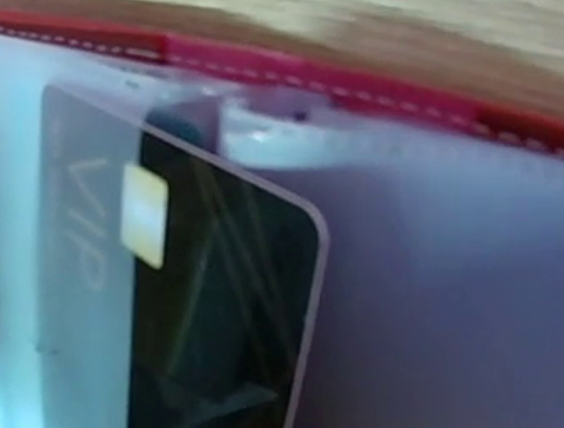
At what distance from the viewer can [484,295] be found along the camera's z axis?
0.229 feet

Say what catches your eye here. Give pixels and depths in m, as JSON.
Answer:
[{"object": "card holder", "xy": [507, 296], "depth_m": 0.068}, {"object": "black credit card", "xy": [206, 330], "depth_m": 0.083}]

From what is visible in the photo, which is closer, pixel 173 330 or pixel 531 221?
pixel 531 221

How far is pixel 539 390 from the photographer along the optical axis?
0.069 meters

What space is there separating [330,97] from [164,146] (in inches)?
0.79

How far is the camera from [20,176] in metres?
0.103

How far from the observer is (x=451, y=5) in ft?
0.234

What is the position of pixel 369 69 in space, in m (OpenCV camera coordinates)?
(0.010, -0.016, 0.079)

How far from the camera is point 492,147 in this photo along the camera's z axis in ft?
0.220

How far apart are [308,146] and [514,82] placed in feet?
0.077

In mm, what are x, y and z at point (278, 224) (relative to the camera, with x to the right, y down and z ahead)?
(0, 1, 74)

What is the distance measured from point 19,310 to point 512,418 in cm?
8.1

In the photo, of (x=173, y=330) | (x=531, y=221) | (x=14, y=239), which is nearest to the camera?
(x=531, y=221)

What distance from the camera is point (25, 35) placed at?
100 mm

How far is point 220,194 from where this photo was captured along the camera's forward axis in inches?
3.06

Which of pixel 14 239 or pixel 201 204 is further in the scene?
pixel 14 239

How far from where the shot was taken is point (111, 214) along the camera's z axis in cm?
9.1
